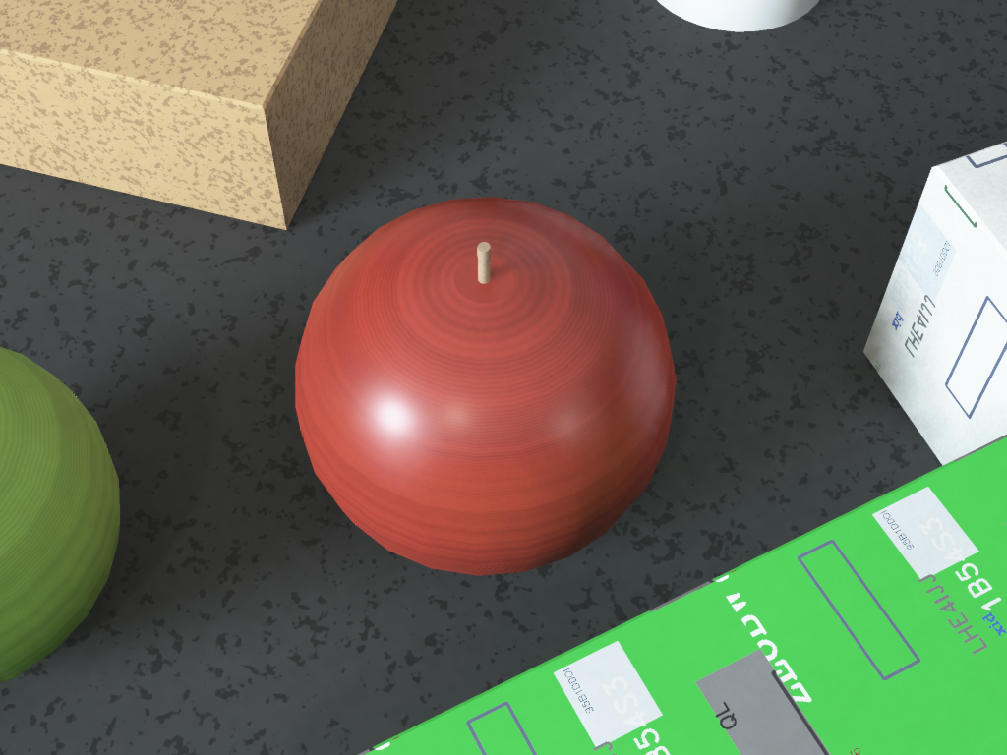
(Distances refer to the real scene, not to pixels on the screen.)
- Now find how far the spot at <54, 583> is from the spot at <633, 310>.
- Approx. 13.0 cm.
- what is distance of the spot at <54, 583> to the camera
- Approx. 28.6 cm.
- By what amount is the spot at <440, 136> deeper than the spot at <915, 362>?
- Approx. 6.6 cm.
